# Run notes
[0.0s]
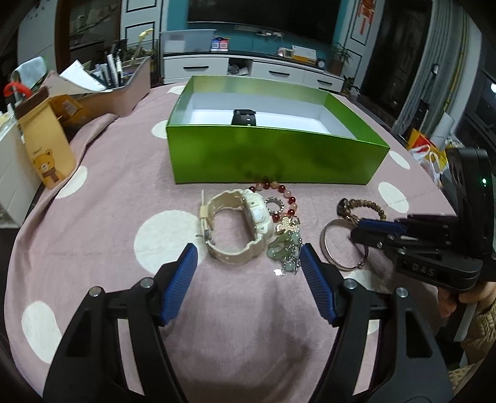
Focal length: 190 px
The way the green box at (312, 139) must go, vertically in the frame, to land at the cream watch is down.
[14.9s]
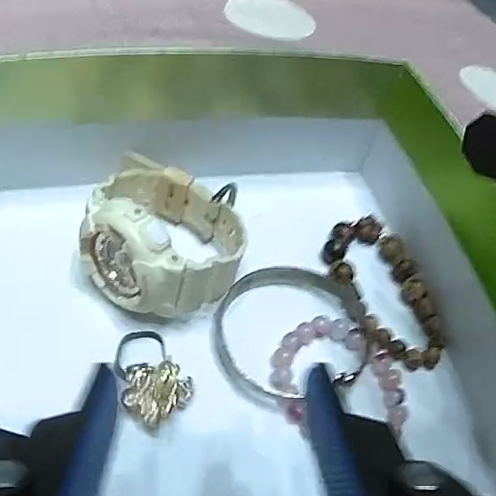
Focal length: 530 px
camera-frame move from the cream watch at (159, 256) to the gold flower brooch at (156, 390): 2 mm left, 48 mm down and 3 mm forward
